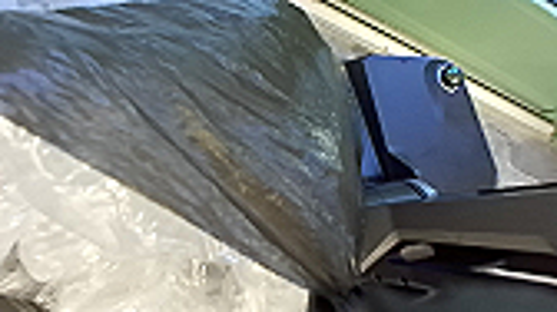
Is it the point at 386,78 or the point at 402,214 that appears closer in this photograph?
the point at 402,214

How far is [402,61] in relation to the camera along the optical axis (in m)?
0.601

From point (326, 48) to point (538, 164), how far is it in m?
1.218

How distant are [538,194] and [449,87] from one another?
503 millimetres

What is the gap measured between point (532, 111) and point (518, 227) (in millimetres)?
1238

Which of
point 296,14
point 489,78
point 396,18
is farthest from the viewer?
point 489,78

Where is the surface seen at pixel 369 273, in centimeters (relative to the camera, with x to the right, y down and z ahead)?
(9.1, 11.8, 30.1)

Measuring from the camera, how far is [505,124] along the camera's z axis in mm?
1049

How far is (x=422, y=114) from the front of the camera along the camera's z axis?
573 mm

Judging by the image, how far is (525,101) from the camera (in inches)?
43.33

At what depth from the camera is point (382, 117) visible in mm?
546

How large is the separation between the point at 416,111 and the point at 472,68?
0.677m

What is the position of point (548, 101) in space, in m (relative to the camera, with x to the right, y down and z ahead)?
(0.989, -0.200, 1.099)

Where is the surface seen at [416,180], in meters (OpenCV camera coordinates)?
(0.200, 0.036, 0.437)

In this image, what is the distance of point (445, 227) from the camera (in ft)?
0.733

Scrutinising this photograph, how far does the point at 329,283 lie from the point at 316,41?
0.169 m

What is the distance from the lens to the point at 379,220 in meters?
0.283

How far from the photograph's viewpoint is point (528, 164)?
104.8 cm

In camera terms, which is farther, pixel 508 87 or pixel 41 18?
pixel 508 87

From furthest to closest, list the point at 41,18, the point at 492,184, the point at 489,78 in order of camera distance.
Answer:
the point at 489,78
the point at 492,184
the point at 41,18

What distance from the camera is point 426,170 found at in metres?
0.535

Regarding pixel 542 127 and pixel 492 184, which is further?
pixel 542 127

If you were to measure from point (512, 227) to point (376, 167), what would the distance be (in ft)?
1.182
